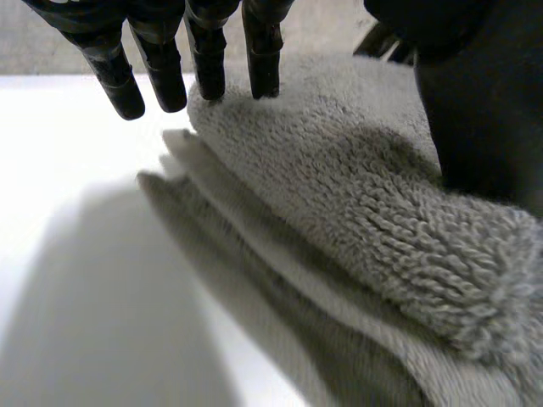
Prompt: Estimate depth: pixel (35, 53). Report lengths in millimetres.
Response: 525 millimetres

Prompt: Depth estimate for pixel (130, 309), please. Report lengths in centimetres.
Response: 22.1 centimetres

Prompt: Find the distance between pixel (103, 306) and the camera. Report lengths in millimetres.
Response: 219 millimetres

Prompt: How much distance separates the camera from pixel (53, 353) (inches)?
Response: 7.5 inches

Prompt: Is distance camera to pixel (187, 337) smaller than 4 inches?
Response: no

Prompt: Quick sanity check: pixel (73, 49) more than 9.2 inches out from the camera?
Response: yes

